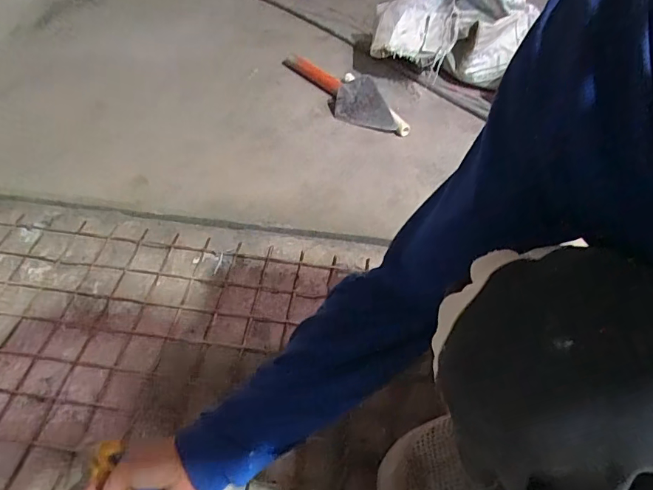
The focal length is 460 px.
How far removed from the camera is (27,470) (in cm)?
53.9

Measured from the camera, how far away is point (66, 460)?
1.812ft

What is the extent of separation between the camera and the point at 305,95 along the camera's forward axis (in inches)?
42.36

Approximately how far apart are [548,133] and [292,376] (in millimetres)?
274

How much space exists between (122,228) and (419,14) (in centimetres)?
81.2

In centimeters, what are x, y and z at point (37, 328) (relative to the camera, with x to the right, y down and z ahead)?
(-41.6, 12.0, 66.3)

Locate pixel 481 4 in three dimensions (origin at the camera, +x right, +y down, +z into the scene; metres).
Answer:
(0.365, -0.565, 1.082)

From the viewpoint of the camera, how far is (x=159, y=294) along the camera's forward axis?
0.716 m

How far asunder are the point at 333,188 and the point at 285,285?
0.731ft

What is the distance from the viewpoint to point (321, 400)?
398mm

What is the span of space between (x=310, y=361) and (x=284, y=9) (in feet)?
4.021

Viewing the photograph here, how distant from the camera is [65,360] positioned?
0.636 m

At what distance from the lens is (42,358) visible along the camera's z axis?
63.5 cm

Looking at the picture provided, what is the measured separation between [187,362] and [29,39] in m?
1.004

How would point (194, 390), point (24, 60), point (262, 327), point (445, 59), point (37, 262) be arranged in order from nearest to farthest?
point (194, 390), point (262, 327), point (37, 262), point (445, 59), point (24, 60)

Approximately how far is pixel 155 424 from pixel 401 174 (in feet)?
1.991

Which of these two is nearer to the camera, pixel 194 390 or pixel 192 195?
pixel 194 390

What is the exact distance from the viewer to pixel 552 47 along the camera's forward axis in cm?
23.5

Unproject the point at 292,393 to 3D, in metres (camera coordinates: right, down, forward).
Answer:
(-0.029, 0.129, 0.399)

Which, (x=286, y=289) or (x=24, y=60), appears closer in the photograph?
(x=286, y=289)

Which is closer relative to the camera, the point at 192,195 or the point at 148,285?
the point at 148,285

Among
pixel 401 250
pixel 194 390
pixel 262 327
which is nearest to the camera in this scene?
pixel 401 250

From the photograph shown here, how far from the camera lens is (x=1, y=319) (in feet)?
2.215
